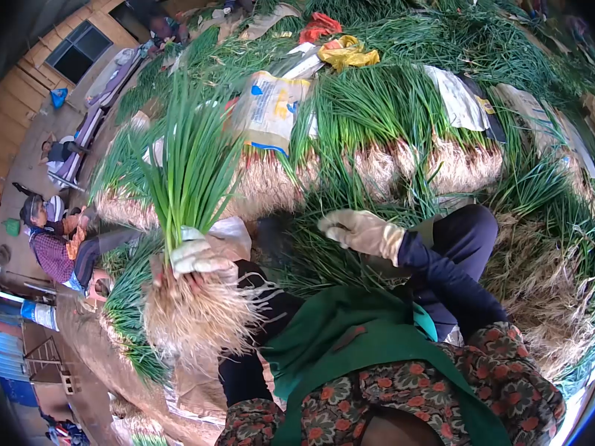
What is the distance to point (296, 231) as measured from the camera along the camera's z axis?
86.4cm

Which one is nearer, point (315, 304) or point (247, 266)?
point (315, 304)

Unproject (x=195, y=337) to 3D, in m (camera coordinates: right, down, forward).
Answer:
(-0.125, 0.140, 0.236)

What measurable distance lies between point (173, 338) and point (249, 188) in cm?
57.9

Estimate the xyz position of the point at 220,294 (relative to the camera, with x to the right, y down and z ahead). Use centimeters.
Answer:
(-9.8, 9.1, 26.9)

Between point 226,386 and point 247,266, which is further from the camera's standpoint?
point 247,266

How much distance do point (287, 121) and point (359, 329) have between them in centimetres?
74.6

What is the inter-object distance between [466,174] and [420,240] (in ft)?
1.88

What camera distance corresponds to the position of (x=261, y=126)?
2.470 ft

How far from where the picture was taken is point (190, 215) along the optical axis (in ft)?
1.07

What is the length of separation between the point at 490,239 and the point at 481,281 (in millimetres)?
357

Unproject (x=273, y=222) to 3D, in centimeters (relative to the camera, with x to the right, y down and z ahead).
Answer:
(-10.0, 0.0, 94.7)

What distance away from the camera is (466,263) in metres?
0.36

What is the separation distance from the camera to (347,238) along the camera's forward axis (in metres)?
0.36

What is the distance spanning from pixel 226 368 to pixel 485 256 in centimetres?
54.9

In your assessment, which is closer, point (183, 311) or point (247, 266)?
point (183, 311)

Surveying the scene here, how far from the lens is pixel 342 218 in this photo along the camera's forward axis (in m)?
0.38

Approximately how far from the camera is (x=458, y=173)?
25.22 inches

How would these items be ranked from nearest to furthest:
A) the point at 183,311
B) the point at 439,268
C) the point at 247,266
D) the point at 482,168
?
the point at 183,311 → the point at 439,268 → the point at 247,266 → the point at 482,168

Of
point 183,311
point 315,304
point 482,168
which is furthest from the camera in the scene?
point 482,168

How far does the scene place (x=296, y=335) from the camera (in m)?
0.43

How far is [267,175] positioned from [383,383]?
67.4 cm

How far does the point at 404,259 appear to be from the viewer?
308mm
